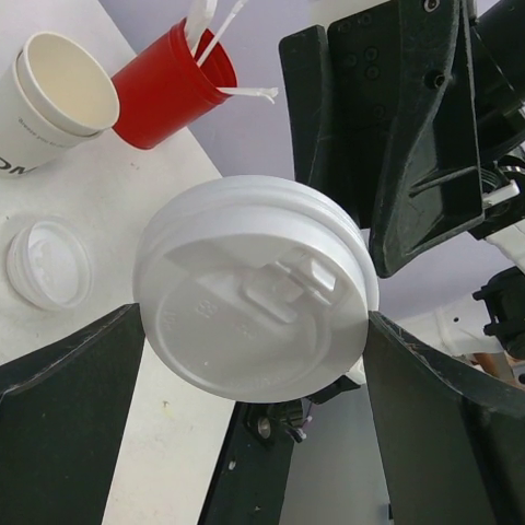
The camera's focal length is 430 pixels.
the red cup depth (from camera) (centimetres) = 52.9
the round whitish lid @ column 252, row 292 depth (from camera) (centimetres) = 13.5
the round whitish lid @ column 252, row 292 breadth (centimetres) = 7.5
